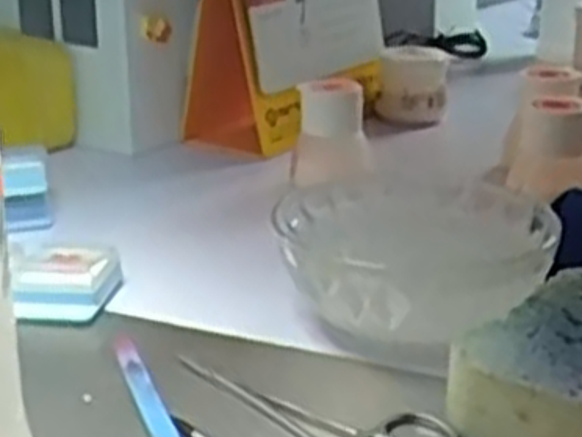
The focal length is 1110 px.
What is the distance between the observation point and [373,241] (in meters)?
0.526

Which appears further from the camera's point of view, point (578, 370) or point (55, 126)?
point (55, 126)

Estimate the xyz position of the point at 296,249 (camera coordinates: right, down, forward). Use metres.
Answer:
(0.002, 0.013, 0.462)

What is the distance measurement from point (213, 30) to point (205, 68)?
0.028 m

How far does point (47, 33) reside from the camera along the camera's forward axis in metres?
0.772

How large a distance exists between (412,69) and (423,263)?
0.355 metres

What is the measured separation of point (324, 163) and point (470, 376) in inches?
11.20

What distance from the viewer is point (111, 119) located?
75.5 cm

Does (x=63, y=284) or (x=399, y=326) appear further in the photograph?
(x=63, y=284)

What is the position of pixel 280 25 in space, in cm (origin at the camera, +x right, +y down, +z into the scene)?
(-0.7, -13.2, 75.8)

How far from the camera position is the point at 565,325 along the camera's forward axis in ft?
1.422

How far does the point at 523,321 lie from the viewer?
0.432 meters

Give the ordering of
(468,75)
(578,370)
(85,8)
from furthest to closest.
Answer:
(468,75)
(85,8)
(578,370)

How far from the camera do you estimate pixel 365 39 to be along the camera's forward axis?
838 millimetres

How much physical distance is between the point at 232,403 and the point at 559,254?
0.161 m

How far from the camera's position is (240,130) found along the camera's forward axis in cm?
75.0

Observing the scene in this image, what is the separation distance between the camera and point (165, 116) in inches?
29.83

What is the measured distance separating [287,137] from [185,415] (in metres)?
0.353

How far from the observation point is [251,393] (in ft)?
1.437

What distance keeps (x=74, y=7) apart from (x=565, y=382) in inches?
18.75

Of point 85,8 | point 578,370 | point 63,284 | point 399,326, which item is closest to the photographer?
point 578,370

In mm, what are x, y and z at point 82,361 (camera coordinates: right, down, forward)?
(-87, 59, 462)

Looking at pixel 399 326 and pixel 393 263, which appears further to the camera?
pixel 393 263
